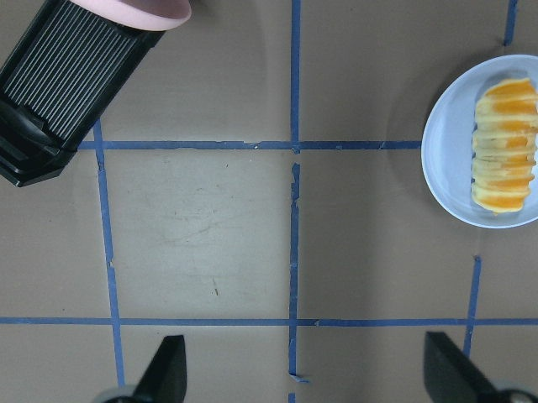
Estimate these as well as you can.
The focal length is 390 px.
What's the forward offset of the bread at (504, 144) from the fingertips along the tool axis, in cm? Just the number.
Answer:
28.0
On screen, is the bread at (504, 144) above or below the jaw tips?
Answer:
above
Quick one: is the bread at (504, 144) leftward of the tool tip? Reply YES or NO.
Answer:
NO
